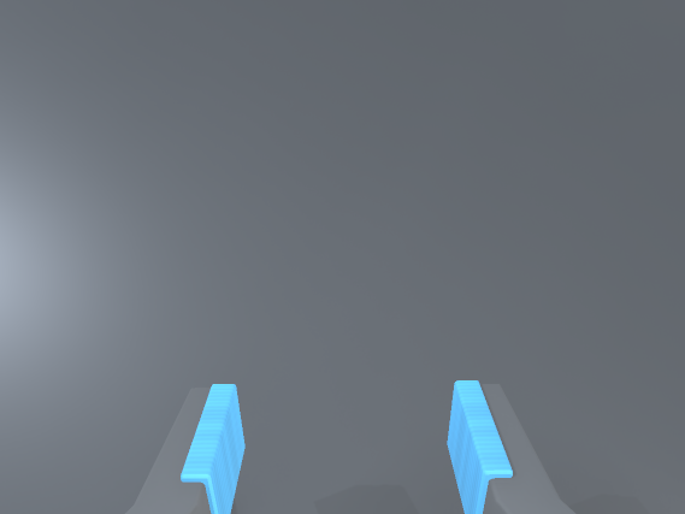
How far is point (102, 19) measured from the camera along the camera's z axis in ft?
0.681

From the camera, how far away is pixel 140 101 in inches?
7.60

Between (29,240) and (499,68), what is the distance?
0.672 ft

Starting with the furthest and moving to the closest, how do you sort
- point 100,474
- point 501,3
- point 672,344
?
point 501,3
point 672,344
point 100,474

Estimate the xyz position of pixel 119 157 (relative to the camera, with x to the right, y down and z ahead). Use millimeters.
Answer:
(-84, -38, 182)

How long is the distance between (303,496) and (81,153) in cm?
14.5

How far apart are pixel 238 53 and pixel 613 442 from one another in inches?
8.16

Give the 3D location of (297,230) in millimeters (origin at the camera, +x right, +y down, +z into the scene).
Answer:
(-17, -10, 178)

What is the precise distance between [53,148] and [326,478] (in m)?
0.154

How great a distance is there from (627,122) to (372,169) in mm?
122

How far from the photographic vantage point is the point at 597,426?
16.1cm

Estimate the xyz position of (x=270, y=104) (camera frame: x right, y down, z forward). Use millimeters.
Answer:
(-30, -63, 200)

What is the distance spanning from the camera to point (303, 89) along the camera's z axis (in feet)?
0.671

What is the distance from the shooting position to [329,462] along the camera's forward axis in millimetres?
148

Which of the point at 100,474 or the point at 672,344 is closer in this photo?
the point at 100,474

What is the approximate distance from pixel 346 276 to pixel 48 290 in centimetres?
10.0

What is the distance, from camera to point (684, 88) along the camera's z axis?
23.0cm

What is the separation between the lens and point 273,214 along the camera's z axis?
0.180m

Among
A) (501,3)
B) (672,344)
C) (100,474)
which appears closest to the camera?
(100,474)

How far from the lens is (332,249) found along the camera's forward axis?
17.7 centimetres

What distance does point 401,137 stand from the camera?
0.200m

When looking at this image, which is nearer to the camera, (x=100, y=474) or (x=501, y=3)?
(x=100, y=474)
